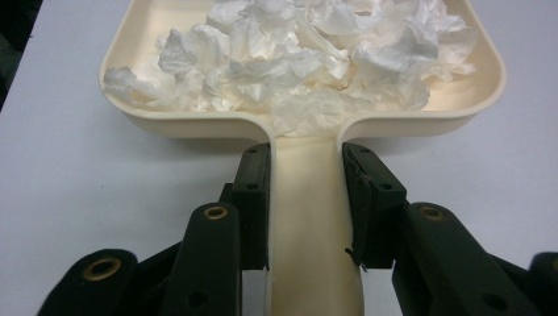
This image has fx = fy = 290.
If I'm looking through this camera, how far away is pixel [373, 300], in m? Round it.
Roughly 0.13 metres
If you measured straight from pixel [400, 260] to pixel [487, 153] with a ruler, what would you get, in m? Round it.
Roughly 0.14 metres
Tell which is farther away: pixel [402, 142] or pixel [203, 42].
Pixel [402, 142]
How far away does pixel [73, 58] sit from the point where this was shot, in m? Round it.
Roughly 0.21 metres
